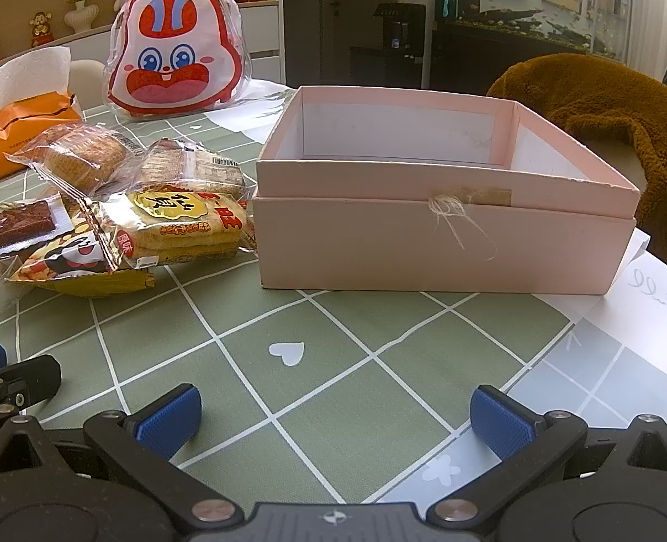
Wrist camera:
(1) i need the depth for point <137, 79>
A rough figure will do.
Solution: That's 19 inches.
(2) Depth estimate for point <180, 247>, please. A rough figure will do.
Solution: The depth is 8 inches.
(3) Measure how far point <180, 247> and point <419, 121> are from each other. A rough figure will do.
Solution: Around 9 inches, point to point.
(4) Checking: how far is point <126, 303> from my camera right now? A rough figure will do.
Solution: It's about 7 inches away.
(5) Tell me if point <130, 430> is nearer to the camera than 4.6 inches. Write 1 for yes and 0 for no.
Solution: 1
